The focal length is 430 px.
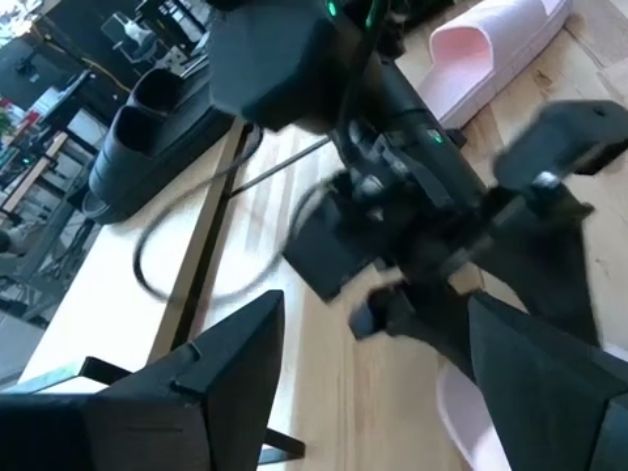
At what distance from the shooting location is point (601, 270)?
0.26 metres

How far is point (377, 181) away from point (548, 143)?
0.06m

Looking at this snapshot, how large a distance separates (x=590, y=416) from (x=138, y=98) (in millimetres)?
511

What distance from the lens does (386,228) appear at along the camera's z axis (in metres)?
0.17

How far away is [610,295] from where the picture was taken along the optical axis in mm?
247

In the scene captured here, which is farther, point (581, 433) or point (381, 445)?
point (381, 445)

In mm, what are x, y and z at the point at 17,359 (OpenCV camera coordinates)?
(-2355, 986, 3515)

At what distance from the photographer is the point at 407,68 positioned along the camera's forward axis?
0.57 metres

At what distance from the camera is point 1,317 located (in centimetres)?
370.2

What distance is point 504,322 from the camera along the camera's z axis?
8.3 cm

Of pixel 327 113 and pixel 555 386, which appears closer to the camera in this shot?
pixel 555 386

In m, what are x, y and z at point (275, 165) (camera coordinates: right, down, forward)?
(-0.059, -0.109, 0.667)

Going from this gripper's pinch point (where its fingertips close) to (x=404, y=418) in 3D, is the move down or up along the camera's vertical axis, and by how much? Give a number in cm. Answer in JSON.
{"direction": "down", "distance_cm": 10.8}

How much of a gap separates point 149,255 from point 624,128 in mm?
327

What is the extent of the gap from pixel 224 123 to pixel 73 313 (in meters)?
0.22

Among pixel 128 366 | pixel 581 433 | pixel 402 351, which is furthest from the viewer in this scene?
pixel 402 351

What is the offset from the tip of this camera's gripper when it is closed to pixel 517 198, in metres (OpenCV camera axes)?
(0.060, -0.034, 0.050)

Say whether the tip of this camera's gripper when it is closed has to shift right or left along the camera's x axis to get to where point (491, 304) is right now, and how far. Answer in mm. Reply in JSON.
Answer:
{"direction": "right", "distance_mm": 22}

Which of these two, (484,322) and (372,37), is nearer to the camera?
(484,322)

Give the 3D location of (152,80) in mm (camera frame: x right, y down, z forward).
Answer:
(-188, -181, 508)

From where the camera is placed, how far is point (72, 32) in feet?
12.64

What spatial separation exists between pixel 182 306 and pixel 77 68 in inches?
174.23

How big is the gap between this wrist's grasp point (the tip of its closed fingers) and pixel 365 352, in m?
0.25

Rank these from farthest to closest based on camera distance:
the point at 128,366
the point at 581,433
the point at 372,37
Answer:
the point at 128,366 > the point at 372,37 > the point at 581,433

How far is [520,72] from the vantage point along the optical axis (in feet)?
1.36

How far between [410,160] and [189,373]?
12.0cm

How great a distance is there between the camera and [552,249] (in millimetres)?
159
